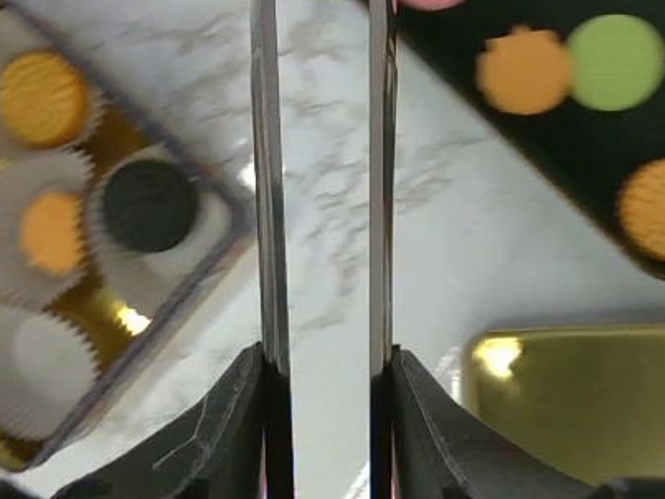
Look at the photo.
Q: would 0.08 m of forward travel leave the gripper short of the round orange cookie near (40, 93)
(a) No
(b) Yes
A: (b)
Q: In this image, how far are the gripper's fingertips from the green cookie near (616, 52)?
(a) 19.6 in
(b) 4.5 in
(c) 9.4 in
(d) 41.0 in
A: (c)
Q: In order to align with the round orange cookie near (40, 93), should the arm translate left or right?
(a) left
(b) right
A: (a)
